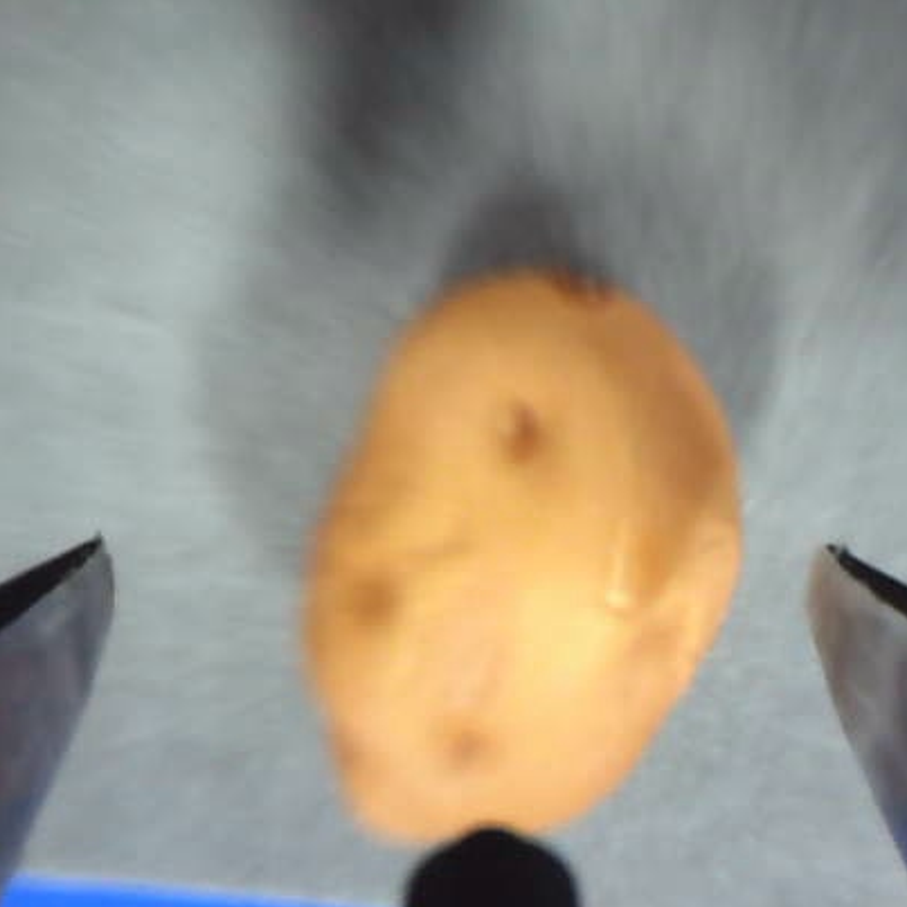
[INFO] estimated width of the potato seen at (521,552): 0.066 m
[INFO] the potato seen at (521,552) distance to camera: 0.147 m
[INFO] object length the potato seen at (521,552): 0.095 m
